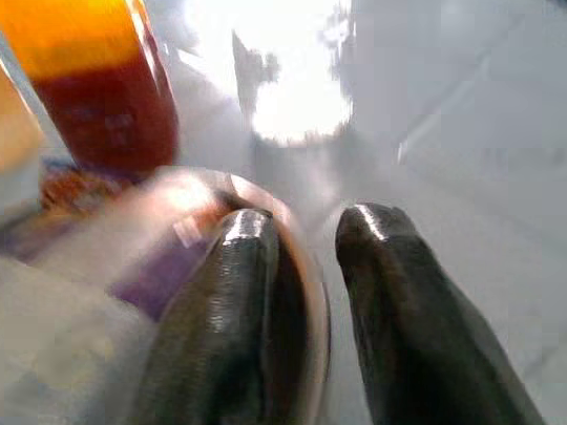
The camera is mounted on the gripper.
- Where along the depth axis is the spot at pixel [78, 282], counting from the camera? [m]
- 0.124 m
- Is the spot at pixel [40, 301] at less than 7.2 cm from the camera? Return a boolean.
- false
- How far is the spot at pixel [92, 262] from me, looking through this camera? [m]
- 0.129 m
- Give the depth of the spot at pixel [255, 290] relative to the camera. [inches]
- 2.6 in
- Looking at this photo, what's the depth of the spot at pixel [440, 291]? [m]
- 0.065 m
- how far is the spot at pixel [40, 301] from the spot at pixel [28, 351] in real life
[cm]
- 1.5 cm
